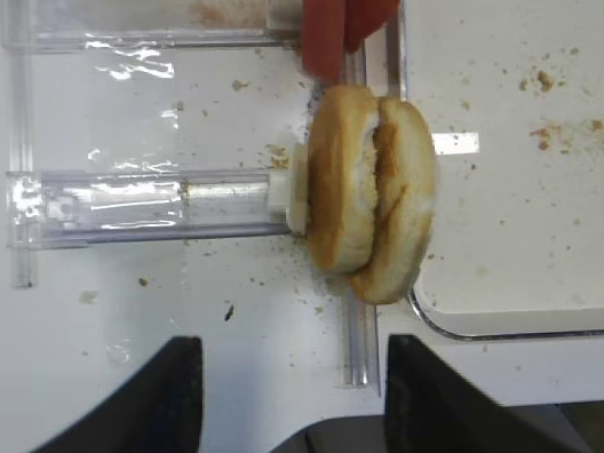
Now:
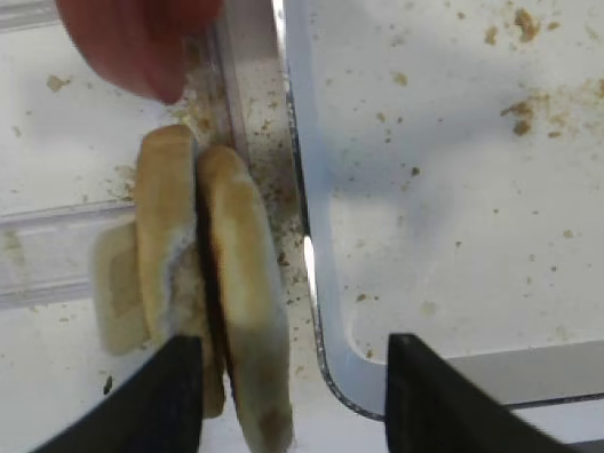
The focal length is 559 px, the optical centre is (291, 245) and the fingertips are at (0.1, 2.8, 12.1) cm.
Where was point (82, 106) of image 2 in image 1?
[252, 102]
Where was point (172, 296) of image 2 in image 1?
[363, 153]
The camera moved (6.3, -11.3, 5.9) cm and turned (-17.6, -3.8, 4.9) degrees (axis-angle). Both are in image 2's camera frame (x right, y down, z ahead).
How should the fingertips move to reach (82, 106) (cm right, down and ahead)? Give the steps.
Match in image 1: (252, 102)
Lens distortion: small
With the camera's turn undone = (252, 102) rotated by (17.6, 3.8, -4.9) degrees = (265, -100)
Shift in y = -100 - 106 = -206 px
Pixels from centre = -100 - 245 = -345 px
Depth = (focal length * move down - pixels from centre * move ahead) / shift = (559 * (-11.3) - (-345) * 5.9) / (-206) = (-6316.7 - (-2035.5)) / (-206) = -4281.2 / (-206) = 20.8 cm
Right of the camera = (x - centre x) * depth / focal length = (82 - 291) * 20.8 / 559 = -7.8 cm
Down from the camera = (y - centre y) * depth / focal length = (106 - 245) * 20.8 / 559 = -5.2 cm
Offset = (right, down, depth) - fingertips = (-7.8, -5.2, 20.8) - (0.1, 2.8, 12.1) = (-7.9, -8.0, 8.7) cm
Is that point where the fingertips would close? no
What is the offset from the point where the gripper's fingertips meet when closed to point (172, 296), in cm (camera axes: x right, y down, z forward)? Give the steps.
Match in image 1: (363, 153)
Lens distortion: small
With the camera's turn undone = (363, 153) rotated by (17.6, 3.8, -4.9) degrees = (394, -50)
Shift in y = -50 - 296 = -346 px
Pixels from centre = -50 - 245 = -295 px
Depth = (focal length * move down - pixels from centre * move ahead) / shift = (559 * (-11.3) - (-295) * 5.9) / (-346) = (-6316.7 - (-1740.5)) / (-346) = -4576.2 / (-346) = 13.2 cm
Right of the camera = (x - centre x) * depth / focal length = (172 - 291) * 13.2 / 559 = -2.8 cm
Down from the camera = (y - centre y) * depth / focal length = (296 - 245) * 13.2 / 559 = 1.2 cm
Offset = (right, down, depth) - fingertips = (-2.8, 1.2, 13.2) - (0.1, 2.8, 12.1) = (-2.9, -1.6, 1.1) cm
Is that point where the fingertips would close? no
